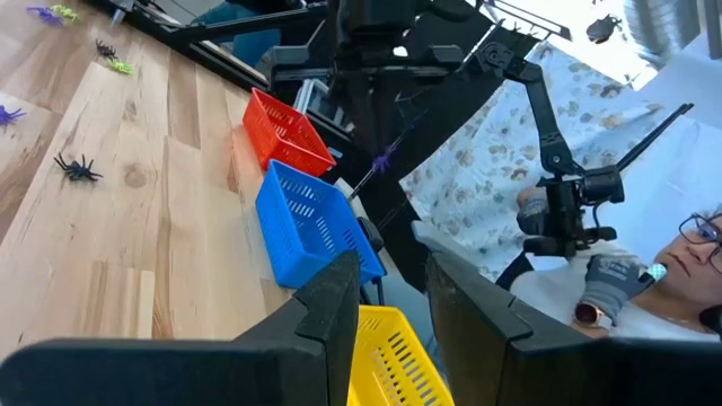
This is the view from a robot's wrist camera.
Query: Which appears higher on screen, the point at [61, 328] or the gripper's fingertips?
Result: the gripper's fingertips
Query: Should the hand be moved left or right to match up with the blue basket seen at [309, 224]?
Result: left
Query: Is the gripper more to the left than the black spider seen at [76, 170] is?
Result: no
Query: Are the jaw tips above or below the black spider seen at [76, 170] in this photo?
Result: below
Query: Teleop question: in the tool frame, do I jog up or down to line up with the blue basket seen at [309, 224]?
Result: down
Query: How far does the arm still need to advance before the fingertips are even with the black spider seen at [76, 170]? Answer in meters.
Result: 0.193 meters
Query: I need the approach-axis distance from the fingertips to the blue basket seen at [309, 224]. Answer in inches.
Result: 13.8 inches
